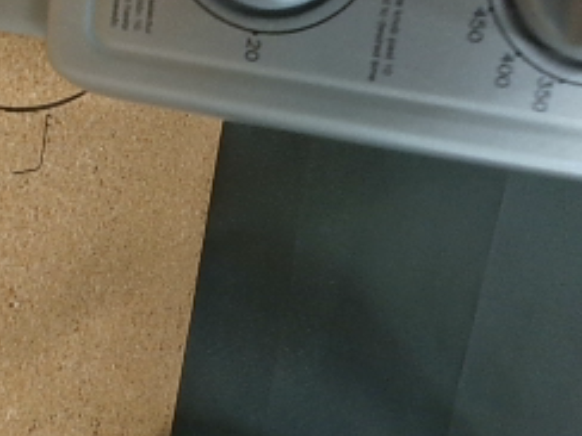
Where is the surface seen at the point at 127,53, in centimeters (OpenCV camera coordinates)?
(-3.2, -3.2, 14.2)

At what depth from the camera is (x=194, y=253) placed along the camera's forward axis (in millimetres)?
512

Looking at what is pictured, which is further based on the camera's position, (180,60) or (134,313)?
(134,313)

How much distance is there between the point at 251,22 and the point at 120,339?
1.011 feet

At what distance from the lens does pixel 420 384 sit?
0.510m

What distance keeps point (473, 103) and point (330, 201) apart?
0.363 metres

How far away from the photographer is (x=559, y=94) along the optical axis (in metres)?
0.135

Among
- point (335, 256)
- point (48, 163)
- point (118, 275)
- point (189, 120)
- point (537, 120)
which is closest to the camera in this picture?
point (537, 120)

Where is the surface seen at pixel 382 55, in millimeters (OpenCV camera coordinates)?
(17, -30, 136)

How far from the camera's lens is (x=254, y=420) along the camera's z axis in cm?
54.4

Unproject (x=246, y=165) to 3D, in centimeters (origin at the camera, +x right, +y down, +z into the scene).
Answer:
(-3.1, -3.7, 51.0)

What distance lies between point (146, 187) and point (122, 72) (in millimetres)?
263

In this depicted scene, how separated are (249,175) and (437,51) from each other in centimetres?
38.0

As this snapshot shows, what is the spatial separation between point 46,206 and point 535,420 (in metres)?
0.356

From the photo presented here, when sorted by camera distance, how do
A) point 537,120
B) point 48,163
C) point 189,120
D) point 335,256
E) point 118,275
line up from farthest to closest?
point 335,256, point 189,120, point 118,275, point 48,163, point 537,120

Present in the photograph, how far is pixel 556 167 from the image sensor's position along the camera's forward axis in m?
0.139

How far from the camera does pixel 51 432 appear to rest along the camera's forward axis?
1.163 ft

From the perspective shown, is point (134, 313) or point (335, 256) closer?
point (134, 313)

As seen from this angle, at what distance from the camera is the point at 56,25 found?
145 millimetres

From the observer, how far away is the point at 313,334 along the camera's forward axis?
1.706 feet

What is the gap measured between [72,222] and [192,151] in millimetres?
143

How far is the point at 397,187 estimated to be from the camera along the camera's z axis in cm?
48.7

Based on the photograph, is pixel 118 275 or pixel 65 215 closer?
pixel 65 215
